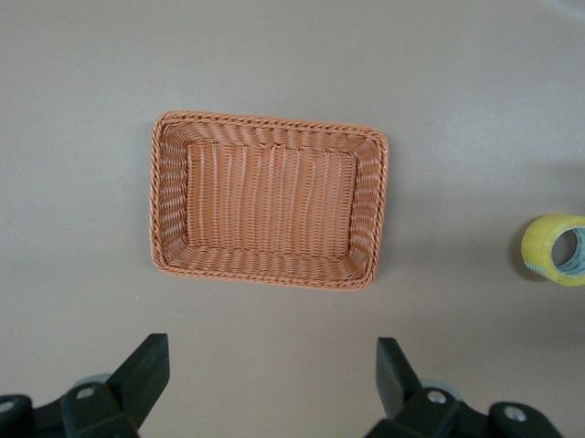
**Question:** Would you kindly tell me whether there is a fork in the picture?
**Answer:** No, there isn't.

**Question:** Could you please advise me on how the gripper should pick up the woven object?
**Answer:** Please grip it gently by its rim so that the weave isn't crushed.

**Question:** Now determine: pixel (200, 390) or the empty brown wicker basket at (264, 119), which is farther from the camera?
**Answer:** pixel (200, 390)

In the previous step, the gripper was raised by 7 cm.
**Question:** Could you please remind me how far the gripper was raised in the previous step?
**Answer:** 7 cm

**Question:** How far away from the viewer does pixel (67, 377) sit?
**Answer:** about 0.625 m

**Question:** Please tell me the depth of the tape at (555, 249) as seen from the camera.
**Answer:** about 0.586 m

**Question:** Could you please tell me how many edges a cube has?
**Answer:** Twelve edges

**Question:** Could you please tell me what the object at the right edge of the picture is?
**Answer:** It is a roll of yellow tape.

